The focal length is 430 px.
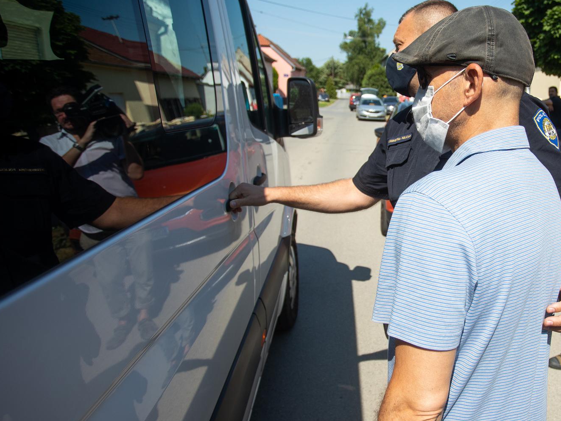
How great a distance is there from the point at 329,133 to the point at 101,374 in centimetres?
1896

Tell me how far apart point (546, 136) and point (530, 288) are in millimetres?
1049

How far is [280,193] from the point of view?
211cm

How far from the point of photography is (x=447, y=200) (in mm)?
885

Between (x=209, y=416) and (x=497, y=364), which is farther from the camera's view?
(x=209, y=416)

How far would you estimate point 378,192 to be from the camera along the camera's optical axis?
216 cm

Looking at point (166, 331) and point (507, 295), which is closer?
point (507, 295)

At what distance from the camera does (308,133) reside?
3.13 meters

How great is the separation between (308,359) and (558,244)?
8.45 feet

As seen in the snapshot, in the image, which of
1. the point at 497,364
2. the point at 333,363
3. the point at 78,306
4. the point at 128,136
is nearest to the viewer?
the point at 78,306

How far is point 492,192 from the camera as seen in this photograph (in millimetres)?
914

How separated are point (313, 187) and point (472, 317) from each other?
52.3 inches

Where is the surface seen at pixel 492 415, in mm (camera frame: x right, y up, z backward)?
(550, -530, -1093)

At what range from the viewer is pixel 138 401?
1018mm

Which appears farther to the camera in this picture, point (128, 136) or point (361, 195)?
point (361, 195)

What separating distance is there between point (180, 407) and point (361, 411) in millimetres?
1913

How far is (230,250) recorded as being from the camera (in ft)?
5.69

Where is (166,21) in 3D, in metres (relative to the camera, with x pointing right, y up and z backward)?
(-0.42, 0.69, -1.58)

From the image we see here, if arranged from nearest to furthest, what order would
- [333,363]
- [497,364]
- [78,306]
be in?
[78,306]
[497,364]
[333,363]

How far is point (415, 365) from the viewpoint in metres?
0.94

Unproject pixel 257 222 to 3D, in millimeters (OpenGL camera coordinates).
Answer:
(-119, -61, -2262)

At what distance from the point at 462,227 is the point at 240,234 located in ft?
3.83

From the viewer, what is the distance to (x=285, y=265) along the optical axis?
298 centimetres
